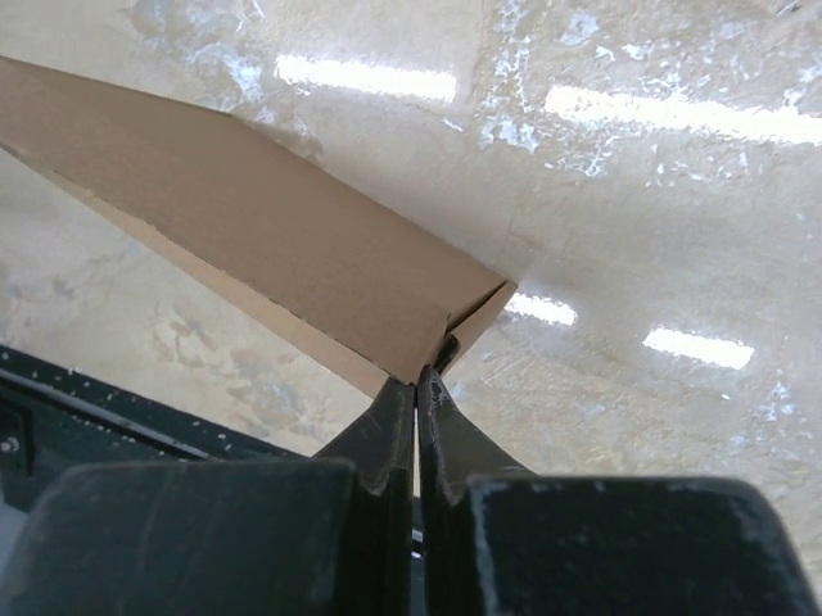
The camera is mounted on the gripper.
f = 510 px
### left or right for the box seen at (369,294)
Left.

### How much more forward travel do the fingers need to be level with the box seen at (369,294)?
~2 centimetres.

